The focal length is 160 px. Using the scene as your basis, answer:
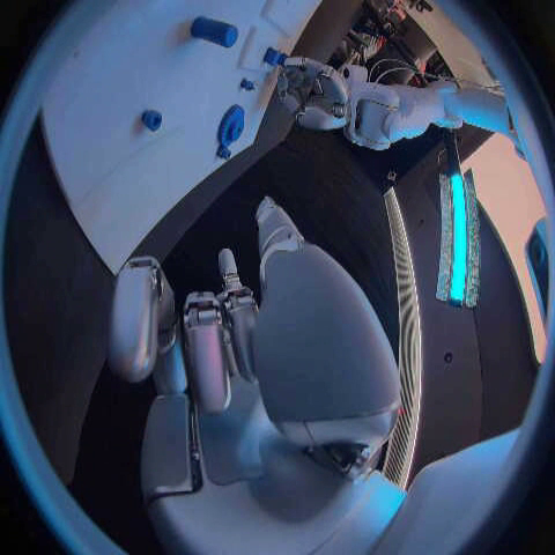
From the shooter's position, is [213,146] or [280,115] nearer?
[213,146]

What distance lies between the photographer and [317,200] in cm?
117.2

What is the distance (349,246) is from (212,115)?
1.259 meters

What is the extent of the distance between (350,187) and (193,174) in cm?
186.9

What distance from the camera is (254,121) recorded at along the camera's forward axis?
0.952ft

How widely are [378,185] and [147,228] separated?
11.038 feet

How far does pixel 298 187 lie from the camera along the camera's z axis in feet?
3.653

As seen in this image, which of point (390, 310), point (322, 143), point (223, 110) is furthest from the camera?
point (322, 143)

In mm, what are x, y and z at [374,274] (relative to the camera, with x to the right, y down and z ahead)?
(935, -21, 1270)

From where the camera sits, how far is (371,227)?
154.6cm

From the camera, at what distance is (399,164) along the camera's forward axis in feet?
6.439

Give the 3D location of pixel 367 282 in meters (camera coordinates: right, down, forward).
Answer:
(0.795, 0.036, 1.181)

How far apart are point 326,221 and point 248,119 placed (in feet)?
3.310

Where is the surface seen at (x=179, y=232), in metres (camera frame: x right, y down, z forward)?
(-0.200, -0.076, 0.295)

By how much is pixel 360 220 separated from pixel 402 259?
76.0cm

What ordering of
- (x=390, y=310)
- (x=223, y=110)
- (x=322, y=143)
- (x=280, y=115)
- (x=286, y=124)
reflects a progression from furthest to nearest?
(x=322, y=143) > (x=390, y=310) > (x=286, y=124) > (x=280, y=115) > (x=223, y=110)

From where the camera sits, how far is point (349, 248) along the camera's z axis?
1.191m

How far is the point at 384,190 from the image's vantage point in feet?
7.714

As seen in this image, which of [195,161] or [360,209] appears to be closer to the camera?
[195,161]

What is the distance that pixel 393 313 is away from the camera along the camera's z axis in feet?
4.221

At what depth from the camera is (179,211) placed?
251mm

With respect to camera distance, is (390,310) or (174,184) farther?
(390,310)

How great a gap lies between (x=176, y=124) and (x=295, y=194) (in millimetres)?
1046
